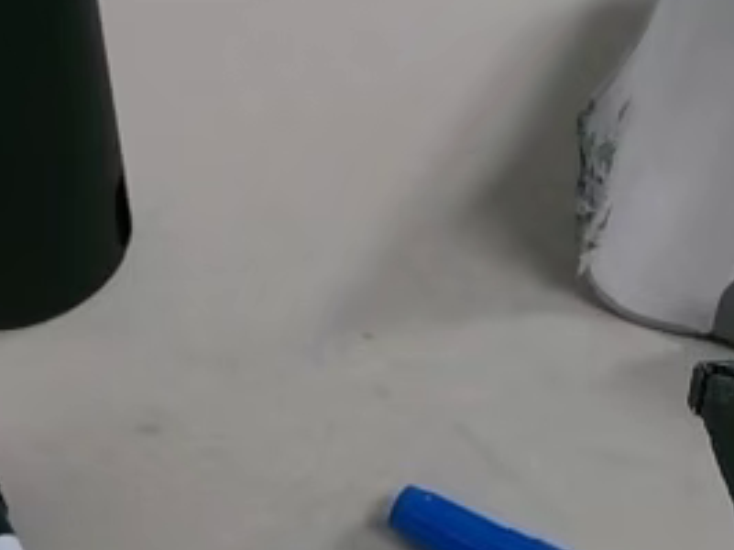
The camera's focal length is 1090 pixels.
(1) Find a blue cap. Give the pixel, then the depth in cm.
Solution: 476,548, 17.4cm
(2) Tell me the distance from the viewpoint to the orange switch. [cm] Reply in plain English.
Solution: I can't see the orange switch here.
